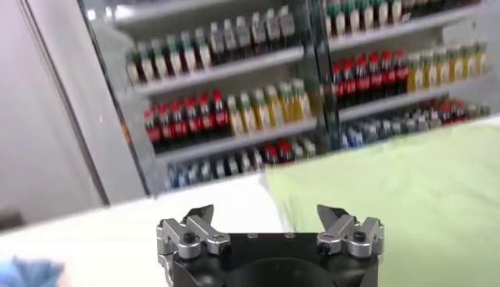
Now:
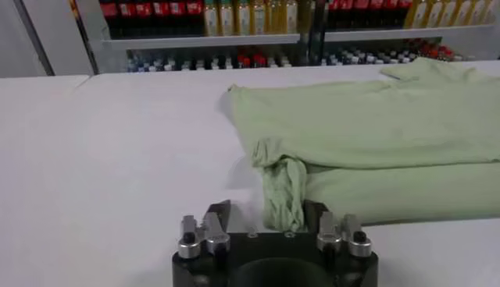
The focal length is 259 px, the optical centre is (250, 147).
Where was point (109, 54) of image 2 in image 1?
[154, 168]
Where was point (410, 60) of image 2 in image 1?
[425, 118]
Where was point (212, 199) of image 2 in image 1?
hidden
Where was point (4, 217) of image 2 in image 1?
out of view
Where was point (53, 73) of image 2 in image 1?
[104, 193]
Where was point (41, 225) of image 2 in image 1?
out of view
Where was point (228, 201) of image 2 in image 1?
hidden
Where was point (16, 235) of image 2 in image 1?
out of view
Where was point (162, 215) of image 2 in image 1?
out of view
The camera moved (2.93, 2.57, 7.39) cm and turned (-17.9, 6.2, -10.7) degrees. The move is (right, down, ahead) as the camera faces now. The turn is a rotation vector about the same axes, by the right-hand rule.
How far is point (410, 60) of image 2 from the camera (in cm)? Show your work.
Match in image 1: (425, 118)
Lens distortion: small
With the camera's turn undone = (425, 118) rotated by (17.9, -6.2, 10.7) degrees = (406, 68)
Parallax in y = 68 - 60 = 8 px, too small to triangulate
Depth: about 134.7 cm
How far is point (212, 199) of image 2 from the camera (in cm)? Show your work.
Match in image 1: hidden, so can't triangulate
Depth: about 25.3 cm
